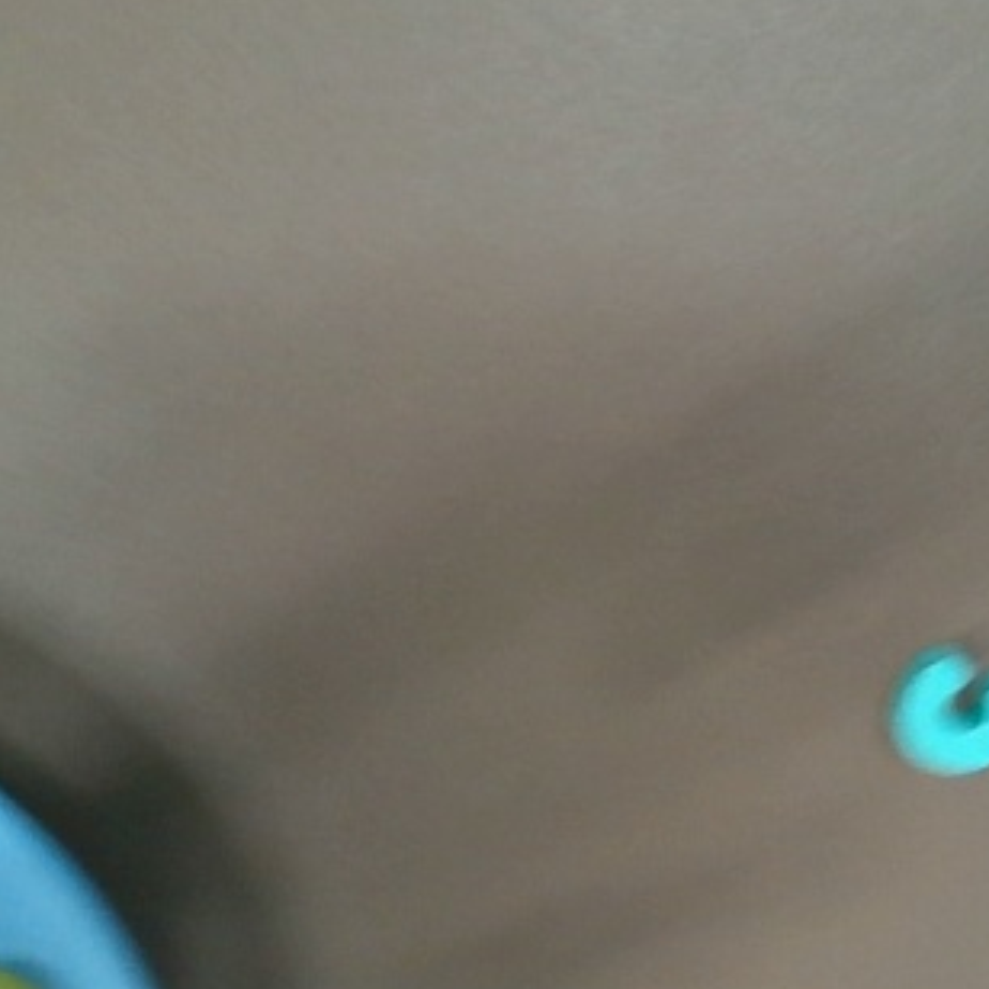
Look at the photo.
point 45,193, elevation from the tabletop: 0.0 centimetres
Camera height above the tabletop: 22.2 centimetres
